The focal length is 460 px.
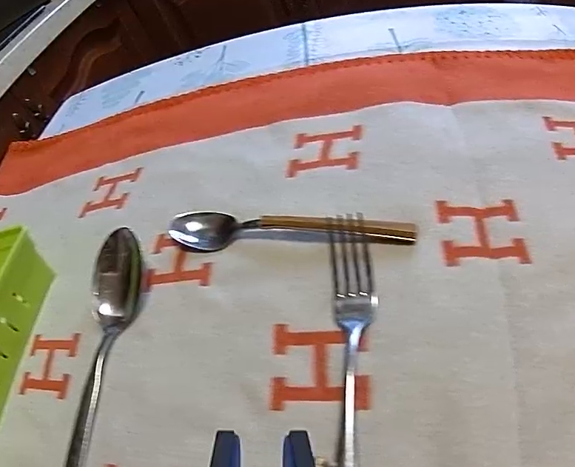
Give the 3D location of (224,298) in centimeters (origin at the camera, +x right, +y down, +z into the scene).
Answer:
(-3.4, 3.5, 24.0)

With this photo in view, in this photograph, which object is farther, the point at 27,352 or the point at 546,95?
the point at 546,95

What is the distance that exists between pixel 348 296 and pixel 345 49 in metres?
0.273

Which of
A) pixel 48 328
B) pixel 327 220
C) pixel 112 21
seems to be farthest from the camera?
pixel 112 21

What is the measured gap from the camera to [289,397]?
0.192m

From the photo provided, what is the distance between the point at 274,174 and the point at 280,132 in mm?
45

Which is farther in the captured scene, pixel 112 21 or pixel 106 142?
pixel 112 21

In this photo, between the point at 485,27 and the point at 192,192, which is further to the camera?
the point at 485,27

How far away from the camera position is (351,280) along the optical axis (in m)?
0.224

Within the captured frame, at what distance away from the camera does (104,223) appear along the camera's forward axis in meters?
0.320

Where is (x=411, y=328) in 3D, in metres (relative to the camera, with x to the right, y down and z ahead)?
(0.057, 0.042, 0.198)

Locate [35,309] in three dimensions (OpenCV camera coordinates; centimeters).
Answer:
(-17.6, 4.7, 27.8)

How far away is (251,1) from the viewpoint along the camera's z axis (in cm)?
81.0

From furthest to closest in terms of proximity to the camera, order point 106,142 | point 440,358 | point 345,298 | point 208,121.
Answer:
1. point 106,142
2. point 208,121
3. point 345,298
4. point 440,358

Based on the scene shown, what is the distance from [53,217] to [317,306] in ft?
0.847

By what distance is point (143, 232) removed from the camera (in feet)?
0.976

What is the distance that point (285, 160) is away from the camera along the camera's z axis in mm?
300

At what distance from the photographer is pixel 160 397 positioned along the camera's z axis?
8.30 inches

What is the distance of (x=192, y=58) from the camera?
48.6 centimetres

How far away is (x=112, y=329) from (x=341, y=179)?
0.163 meters

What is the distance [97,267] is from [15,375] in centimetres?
9.6

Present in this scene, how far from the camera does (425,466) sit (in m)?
0.156

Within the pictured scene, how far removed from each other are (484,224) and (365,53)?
0.224 meters
